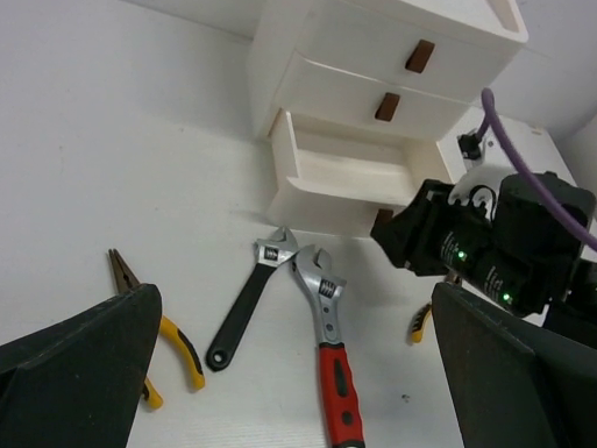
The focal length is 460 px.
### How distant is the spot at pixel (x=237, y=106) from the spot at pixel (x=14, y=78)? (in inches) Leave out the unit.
10.4

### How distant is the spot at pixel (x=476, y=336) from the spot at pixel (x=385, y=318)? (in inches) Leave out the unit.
17.0

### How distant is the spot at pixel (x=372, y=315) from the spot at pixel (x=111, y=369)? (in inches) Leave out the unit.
17.1

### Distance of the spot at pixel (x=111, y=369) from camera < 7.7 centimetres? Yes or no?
No

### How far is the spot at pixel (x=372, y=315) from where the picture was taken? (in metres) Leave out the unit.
0.522

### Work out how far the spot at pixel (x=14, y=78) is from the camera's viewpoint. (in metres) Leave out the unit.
0.531

